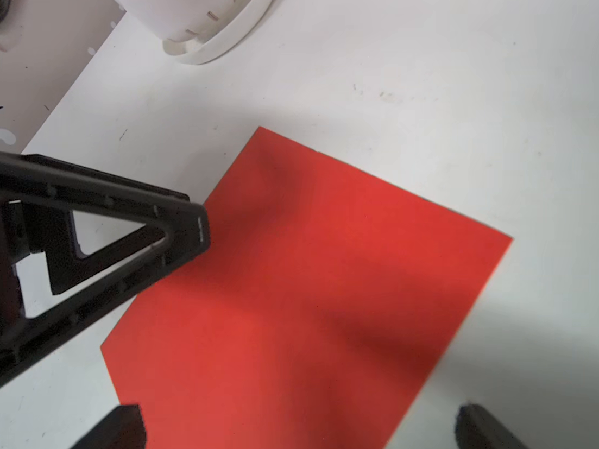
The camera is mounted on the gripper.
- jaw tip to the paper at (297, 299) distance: 5.6 cm.
